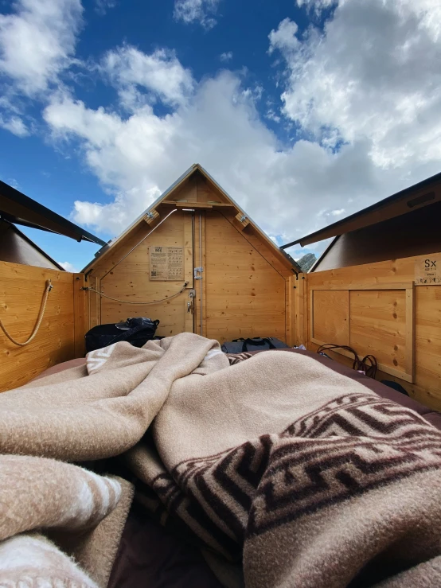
1. How long is the black bag at (122, 333) in reality?
Around 0.56 metres
2. Tell me the distance between the camera and the rope at (138, 303).
Around 2.61 metres
3. What would a ruler say the triangular gable at (197, 201) is, lengthwise?
Around 1.88 metres
4. what depth is the wooden cabin at (194, 268) at
Around 2.67 metres
5. Estimate how far from the lens the black bag at (122, 333) is.
Around 2.11 metres
6. Measure the width of the wooden cabin at (194, 268) from the image.
Around 1.90 metres
